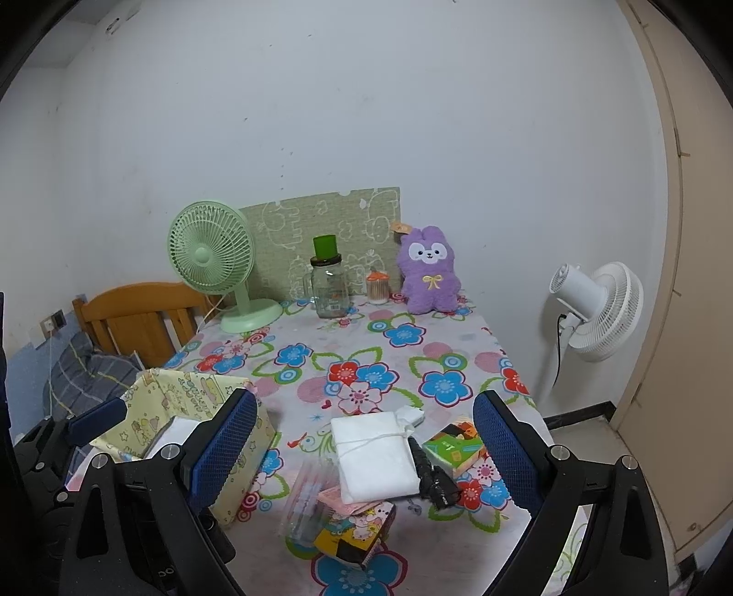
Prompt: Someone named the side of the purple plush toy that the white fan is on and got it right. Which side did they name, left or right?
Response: right

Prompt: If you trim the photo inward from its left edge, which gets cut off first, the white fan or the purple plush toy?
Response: the purple plush toy

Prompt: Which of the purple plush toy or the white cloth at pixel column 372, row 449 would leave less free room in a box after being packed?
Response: the purple plush toy

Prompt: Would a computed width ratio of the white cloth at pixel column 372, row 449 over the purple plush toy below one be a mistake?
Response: no

